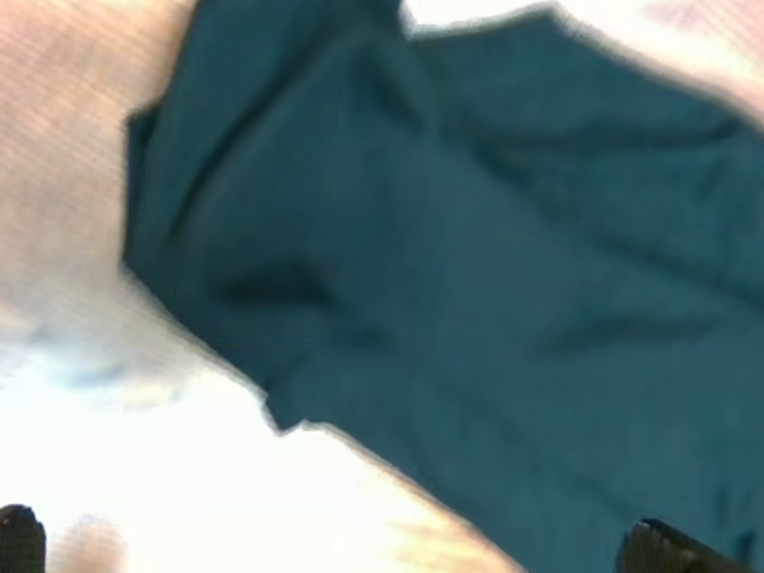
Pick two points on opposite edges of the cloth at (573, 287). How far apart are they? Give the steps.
Physical span ~ 25.1 cm
Edge pixels: (440, 501), (697, 91)
Apparent span = sqrt((697 - 440)**2 + (501 - 91)**2) = 484 px
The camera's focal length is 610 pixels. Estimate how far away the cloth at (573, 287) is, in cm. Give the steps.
Distance from the camera = focal length * physical span / apparent span = 610 * 25.1 / 484 = 31.6 cm
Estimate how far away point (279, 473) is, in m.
0.320
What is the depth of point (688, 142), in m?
0.307
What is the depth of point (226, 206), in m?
0.277
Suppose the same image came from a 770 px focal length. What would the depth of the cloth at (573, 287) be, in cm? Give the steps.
Distance from the camera = focal length * physical span / apparent span = 770 * 25.1 / 484 = 39.9 cm
